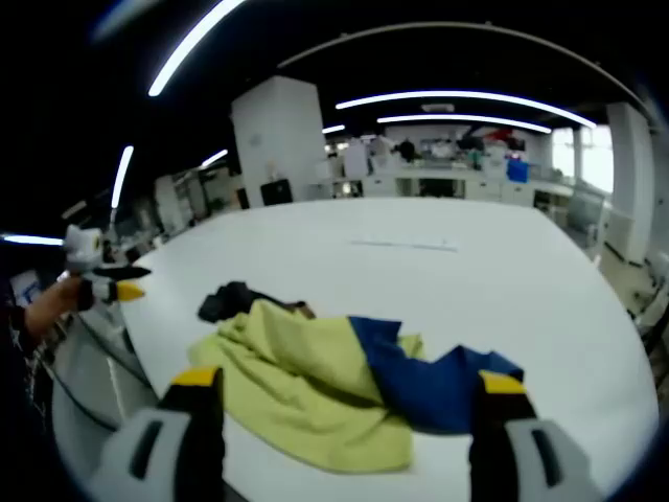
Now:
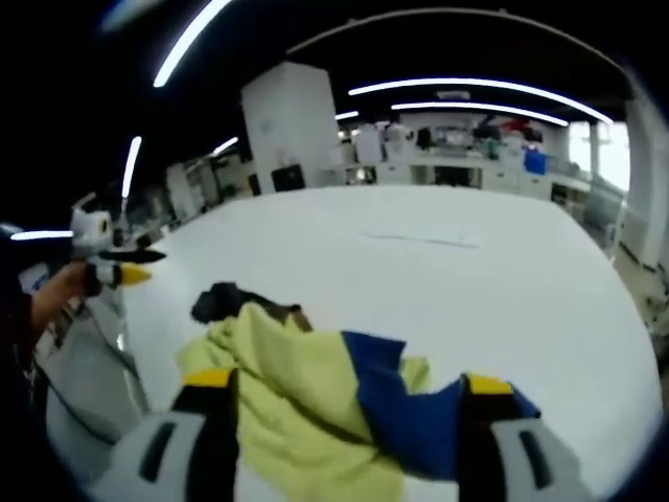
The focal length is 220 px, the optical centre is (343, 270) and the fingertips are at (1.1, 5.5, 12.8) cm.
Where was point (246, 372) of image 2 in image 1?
[260, 360]
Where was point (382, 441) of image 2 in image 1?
[391, 402]
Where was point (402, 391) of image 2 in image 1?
[403, 357]
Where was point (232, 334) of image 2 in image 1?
[245, 328]
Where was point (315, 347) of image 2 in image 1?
[326, 330]
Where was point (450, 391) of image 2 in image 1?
[443, 361]
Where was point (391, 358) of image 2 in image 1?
[391, 334]
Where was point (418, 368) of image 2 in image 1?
[414, 344]
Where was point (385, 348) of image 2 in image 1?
[385, 327]
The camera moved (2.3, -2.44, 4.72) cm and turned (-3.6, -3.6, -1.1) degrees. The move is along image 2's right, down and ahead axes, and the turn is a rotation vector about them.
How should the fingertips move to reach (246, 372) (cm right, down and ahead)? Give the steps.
Match in image 1: (260, 360)
Lens distortion: too large to triangulate
Estimated depth ≈ 23.8 cm
Right of the camera ≈ -12.3 cm
Down from the camera ≈ 13.0 cm
Offset = (right, down, depth) - fingertips = (-12.3, 13.0, 23.8) - (1.1, 5.5, 12.8) = (-13.4, 7.5, 11.0) cm
Between the fingers? no
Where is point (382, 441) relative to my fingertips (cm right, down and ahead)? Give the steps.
Match in image 1: (391, 402)
Lens distortion: too large to triangulate
Estimated depth ≈ 13.6 cm
Right of the camera ≈ 3.1 cm
Down from the camera ≈ 13.8 cm
Offset = (right, down, depth) - fingertips = (3.1, 13.8, 13.6) - (1.1, 5.5, 12.8) = (2.0, 8.3, 0.8) cm
Between the fingers? no
